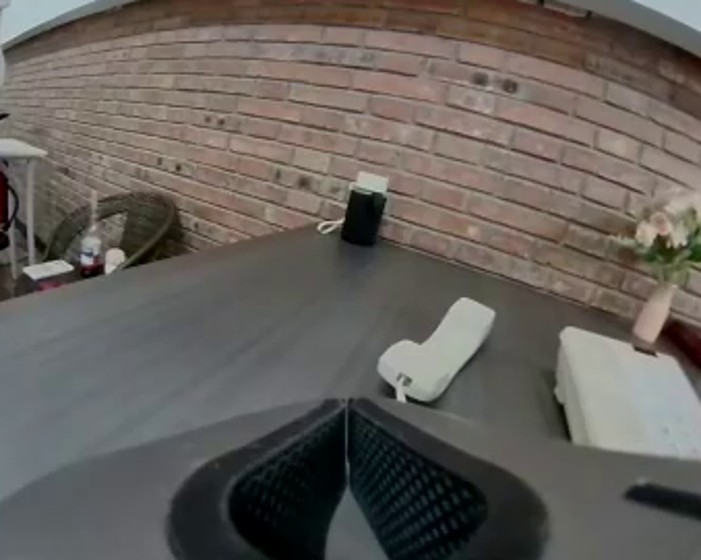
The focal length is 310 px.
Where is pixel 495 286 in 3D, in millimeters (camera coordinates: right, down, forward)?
(314, 18, 645)

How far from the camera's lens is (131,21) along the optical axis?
879mm

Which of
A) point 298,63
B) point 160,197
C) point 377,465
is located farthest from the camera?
point 160,197

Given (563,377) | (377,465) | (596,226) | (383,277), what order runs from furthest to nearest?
(596,226), (383,277), (563,377), (377,465)

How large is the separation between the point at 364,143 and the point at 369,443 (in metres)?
0.759

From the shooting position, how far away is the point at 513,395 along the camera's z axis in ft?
0.947

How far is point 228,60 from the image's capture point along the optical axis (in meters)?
0.797

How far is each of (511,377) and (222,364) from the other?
294mm

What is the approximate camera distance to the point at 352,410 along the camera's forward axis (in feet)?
0.350

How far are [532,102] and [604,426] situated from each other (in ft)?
2.272

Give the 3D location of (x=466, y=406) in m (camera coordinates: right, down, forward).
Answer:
(0.102, 0.113, 0.261)

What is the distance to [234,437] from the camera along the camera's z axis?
80 mm

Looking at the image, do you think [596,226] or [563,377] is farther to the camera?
[596,226]

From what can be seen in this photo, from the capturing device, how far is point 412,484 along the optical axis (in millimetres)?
75

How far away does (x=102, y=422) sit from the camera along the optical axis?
0.152 meters

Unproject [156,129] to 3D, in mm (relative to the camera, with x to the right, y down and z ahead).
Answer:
(-727, -549, 955)

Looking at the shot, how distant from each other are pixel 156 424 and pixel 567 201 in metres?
0.818

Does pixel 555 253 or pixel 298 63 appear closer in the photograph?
pixel 555 253

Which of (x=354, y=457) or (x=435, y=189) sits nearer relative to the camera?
(x=354, y=457)

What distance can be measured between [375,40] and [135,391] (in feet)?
2.828

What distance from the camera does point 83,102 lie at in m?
1.082

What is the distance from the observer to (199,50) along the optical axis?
819mm

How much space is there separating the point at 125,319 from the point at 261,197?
27.49 inches
